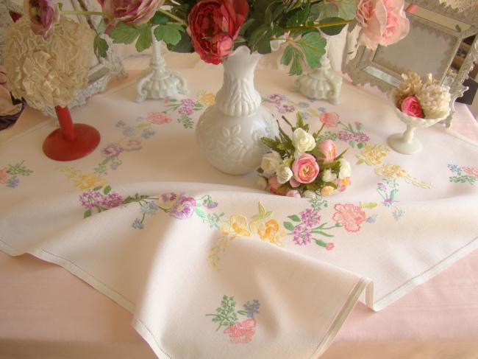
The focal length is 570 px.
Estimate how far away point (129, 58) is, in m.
1.35
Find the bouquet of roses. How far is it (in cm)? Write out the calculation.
Position in the image: (303, 164)
Edge pixels: (263, 155), (350, 174)
Size in pixels = √((350 - 263)² + (174 - 155)²) = 89 px
True size ≈ 14.2 cm
Depth = focal length · true size / size in pixels = 570 · 14.2 / 89 = 90.9 cm
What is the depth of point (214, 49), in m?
0.75
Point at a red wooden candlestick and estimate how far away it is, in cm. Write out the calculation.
Position in the image: (70, 138)
Edge pixels: (43, 144), (98, 132)
Size in pixels = √((98 - 43)² + (144 - 132)²) = 56 px
True size ≈ 10.2 cm
Depth = focal length · true size / size in pixels = 570 · 10.2 / 56 = 103.8 cm
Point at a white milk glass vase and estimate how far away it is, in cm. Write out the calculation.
Position in the image: (237, 119)
Edge pixels: (231, 173), (244, 46)
Size in pixels = √((244 - 231)² + (173 - 46)²) = 128 px
True size ≈ 20.7 cm
Depth = focal length · true size / size in pixels = 570 · 20.7 / 128 = 92.2 cm
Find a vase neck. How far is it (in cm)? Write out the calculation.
Position in the image: (239, 84)
Edge pixels: (235, 116), (243, 46)
Size in pixels = √((243 - 235)² + (116 - 46)²) = 70 px
True size ≈ 11.0 cm
Depth = focal length · true size / size in pixels = 570 · 11.0 / 70 = 89.6 cm
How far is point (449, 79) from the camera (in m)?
1.04
